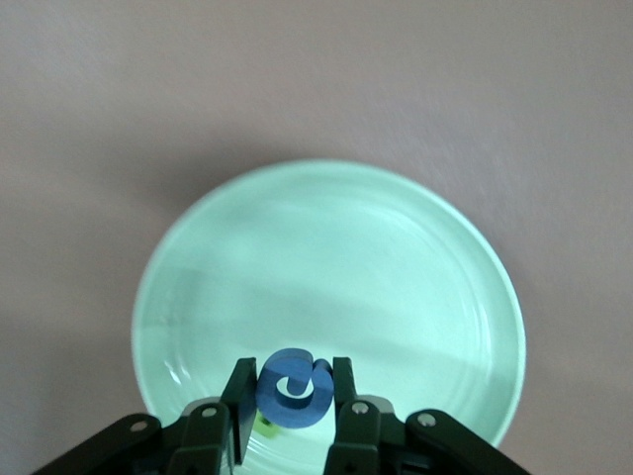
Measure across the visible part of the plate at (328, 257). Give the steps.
Actual span ≈ 18.8 cm
Edge pixels: (139, 286), (519, 308)
Span in pixels = √((519 - 139)² + (308 - 286)²) = 381 px
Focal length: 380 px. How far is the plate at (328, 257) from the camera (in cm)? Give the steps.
Depth = focal length · actual span / span in pixels = 380 · 18.8 / 381 = 18.8 cm
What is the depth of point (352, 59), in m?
0.19
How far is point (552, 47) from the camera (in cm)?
18.2
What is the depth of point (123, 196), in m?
0.21
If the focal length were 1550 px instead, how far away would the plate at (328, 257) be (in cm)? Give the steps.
Depth = focal length · actual span / span in pixels = 1550 · 18.8 / 381 = 76.5 cm
